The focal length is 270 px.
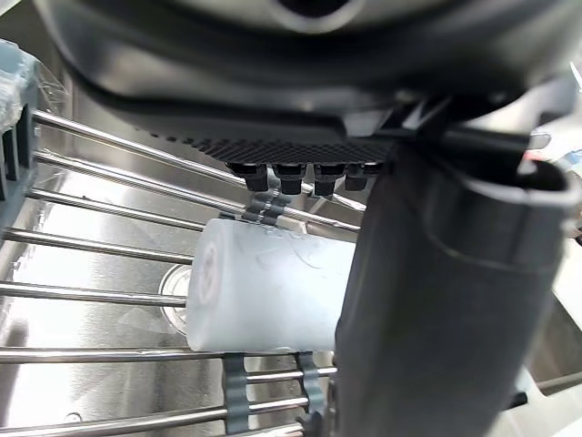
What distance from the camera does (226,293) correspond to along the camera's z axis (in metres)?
0.14

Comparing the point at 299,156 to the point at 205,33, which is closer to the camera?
the point at 205,33

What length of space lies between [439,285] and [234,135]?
0.05 metres

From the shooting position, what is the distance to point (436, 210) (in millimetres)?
46

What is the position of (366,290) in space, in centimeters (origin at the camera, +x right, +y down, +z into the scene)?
(1.5, 1.4, 6.3)

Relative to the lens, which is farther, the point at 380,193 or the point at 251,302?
the point at 251,302

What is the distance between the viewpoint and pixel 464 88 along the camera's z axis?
44 mm

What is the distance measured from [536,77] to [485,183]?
0.063ft

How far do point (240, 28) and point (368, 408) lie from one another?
0.264ft

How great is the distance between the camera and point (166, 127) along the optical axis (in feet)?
0.19

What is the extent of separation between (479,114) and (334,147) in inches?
1.14

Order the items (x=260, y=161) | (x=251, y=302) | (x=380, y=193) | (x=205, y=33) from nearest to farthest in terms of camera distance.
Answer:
(x=205, y=33), (x=380, y=193), (x=260, y=161), (x=251, y=302)

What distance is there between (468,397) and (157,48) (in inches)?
3.23

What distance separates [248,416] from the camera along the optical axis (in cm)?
15.8

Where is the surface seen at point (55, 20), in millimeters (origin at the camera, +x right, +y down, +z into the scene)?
(-37, -32, 39)

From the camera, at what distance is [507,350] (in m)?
0.05

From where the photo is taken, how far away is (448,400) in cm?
5.5

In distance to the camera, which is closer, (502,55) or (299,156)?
(502,55)

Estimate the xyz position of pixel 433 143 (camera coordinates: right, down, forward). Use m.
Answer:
(0.024, -0.016, 0.050)

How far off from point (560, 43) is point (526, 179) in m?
0.02

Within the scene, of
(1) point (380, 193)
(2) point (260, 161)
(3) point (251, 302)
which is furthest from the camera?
(3) point (251, 302)

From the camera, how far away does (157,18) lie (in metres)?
0.04

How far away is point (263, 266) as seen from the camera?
0.15 m
